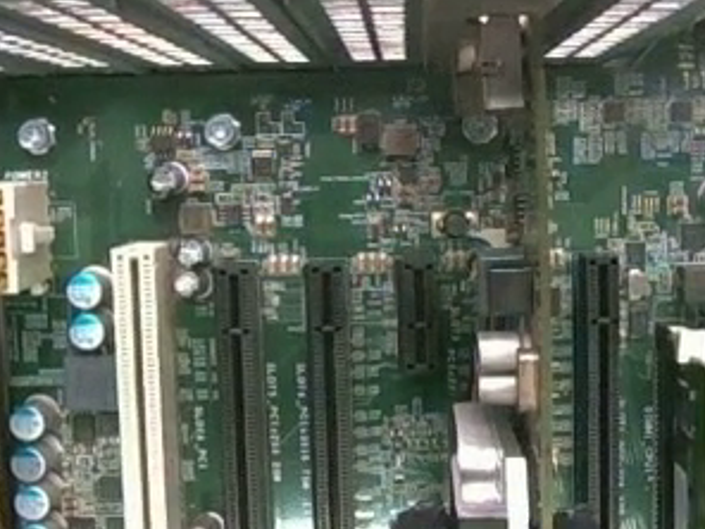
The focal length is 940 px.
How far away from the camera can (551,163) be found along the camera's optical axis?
0.695ft

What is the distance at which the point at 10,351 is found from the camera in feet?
0.736

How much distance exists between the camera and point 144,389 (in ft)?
0.699

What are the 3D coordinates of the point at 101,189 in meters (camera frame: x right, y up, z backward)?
(-0.057, 0.017, -0.219)

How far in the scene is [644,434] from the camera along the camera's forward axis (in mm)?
216

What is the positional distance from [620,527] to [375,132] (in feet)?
0.358

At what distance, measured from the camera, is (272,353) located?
22.1cm

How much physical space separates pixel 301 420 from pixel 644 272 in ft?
0.284

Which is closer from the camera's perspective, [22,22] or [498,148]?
[22,22]

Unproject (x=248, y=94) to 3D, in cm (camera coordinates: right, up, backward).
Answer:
(-2.3, 3.9, -21.5)

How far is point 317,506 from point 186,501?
30mm

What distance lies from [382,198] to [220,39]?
0.065 metres

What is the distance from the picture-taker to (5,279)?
0.200 m

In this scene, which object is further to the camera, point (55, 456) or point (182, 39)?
point (55, 456)

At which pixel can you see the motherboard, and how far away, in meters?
[332,241], 0.217 meters

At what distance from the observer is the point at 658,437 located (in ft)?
0.709

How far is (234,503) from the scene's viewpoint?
22.3cm

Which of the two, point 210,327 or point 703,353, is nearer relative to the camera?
point 703,353
